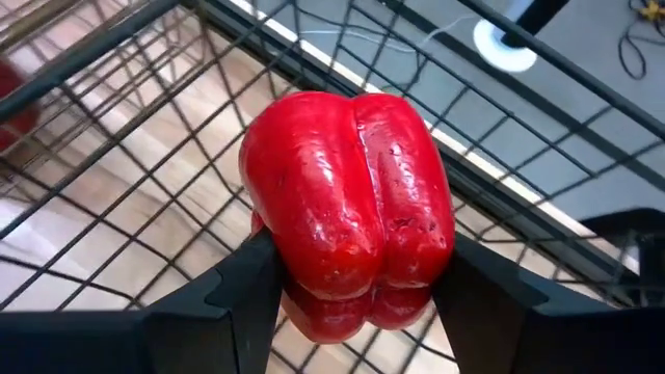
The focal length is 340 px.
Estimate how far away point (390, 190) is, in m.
0.092
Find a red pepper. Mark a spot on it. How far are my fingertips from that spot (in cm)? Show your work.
Where the fingertips would meet: pixel (364, 242), depth ≈ 10.9 cm
Red pepper: pixel (343, 175), depth ≈ 9.1 cm
Forward = object depth - fingertip depth = 9.1 - 10.9 = -1.8 cm
Right of the fingertips ≈ -0.7 cm
Down from the fingertips ≈ -2.1 cm
Distance = √(forward² + right² + down²) = √((-1.8)² + (-0.7)² + (-2.1)²) = 2.9 cm
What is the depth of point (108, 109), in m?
0.235
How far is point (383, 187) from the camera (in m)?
0.093
